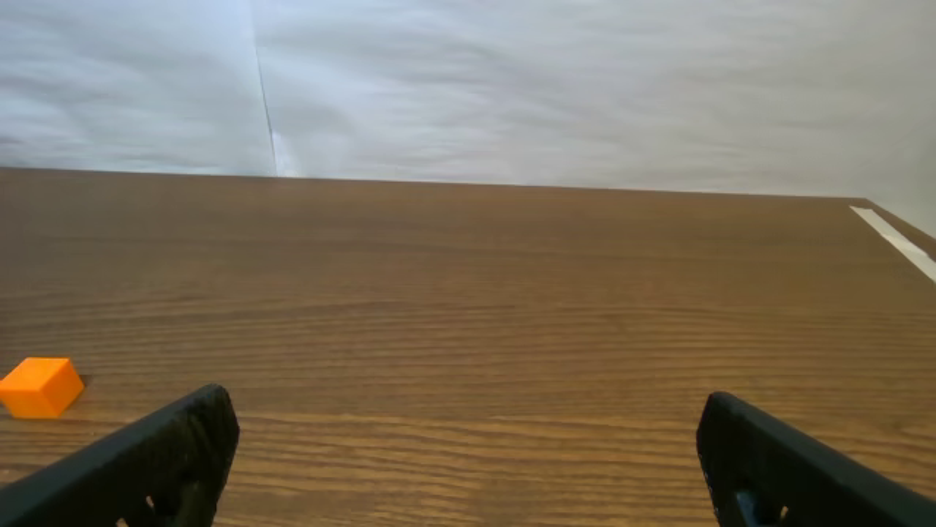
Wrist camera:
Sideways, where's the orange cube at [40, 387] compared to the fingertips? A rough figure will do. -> Left 26 centimeters
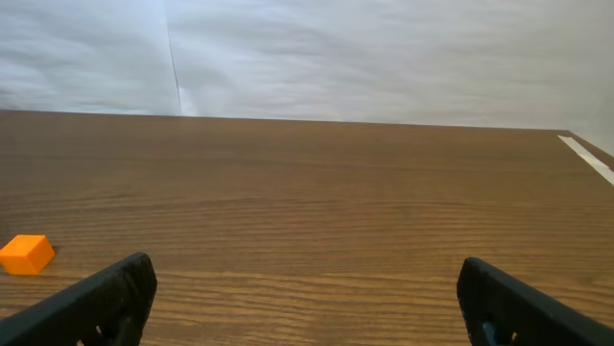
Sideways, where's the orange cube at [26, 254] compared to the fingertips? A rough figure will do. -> Left 26 centimeters
